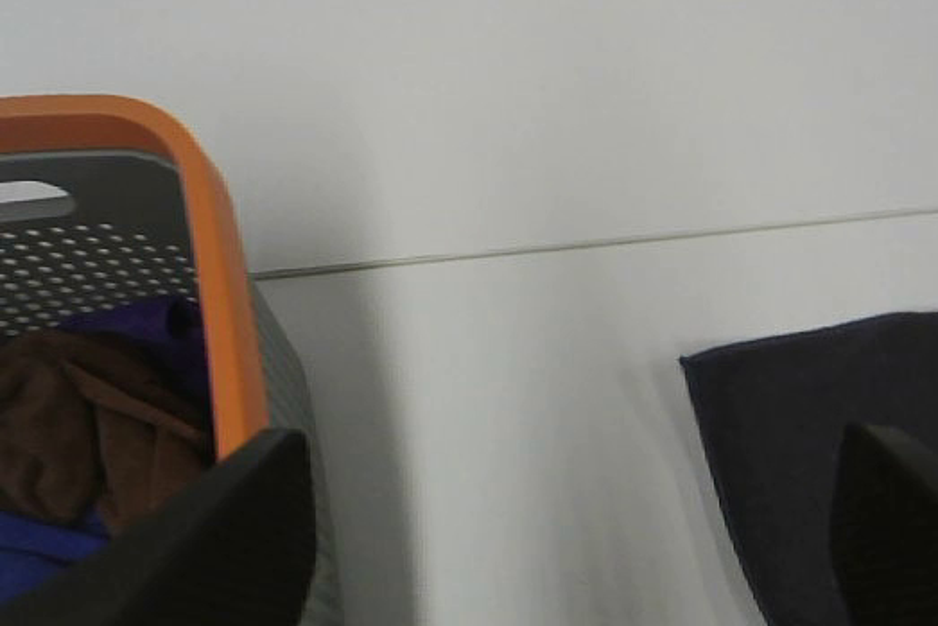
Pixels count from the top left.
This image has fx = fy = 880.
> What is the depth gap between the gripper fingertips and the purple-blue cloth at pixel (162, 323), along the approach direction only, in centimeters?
30.0 centimeters.
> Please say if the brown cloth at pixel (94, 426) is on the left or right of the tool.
Left.
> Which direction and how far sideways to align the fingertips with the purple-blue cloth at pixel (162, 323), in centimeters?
19.7 centimeters to the left.
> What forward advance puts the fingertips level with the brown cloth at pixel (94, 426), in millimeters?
254 millimeters.
